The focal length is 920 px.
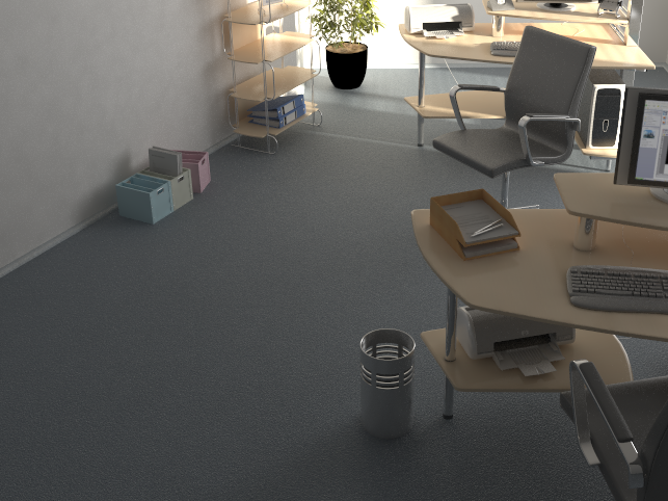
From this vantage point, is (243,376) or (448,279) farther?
(243,376)

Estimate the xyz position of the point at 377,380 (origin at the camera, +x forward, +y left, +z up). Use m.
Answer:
(3.70, -0.18, -0.52)

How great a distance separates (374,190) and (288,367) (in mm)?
1808

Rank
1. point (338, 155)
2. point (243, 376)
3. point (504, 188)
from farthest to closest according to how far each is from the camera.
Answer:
point (338, 155) > point (504, 188) > point (243, 376)

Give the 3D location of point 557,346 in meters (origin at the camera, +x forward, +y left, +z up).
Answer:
(3.56, -0.86, -0.37)

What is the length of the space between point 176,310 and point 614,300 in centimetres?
219

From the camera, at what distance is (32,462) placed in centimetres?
354

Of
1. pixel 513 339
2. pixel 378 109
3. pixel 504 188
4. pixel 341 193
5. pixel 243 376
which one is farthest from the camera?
pixel 378 109

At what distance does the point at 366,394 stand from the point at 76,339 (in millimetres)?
1473

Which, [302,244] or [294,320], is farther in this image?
[302,244]

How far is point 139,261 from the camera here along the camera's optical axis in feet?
15.9

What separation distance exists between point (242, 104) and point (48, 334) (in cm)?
247

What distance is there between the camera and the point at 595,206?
3.32m

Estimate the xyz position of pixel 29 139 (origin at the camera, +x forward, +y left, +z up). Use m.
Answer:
(4.73, 1.55, 0.57)

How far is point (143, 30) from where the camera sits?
528cm

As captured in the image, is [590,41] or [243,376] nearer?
[243,376]

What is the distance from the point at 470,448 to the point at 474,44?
9.74ft

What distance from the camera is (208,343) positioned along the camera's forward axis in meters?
4.18

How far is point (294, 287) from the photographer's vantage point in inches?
181

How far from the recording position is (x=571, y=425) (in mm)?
3626

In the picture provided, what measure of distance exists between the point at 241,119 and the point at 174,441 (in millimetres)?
3092

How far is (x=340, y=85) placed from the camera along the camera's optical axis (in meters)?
7.13

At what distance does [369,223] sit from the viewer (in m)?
5.16
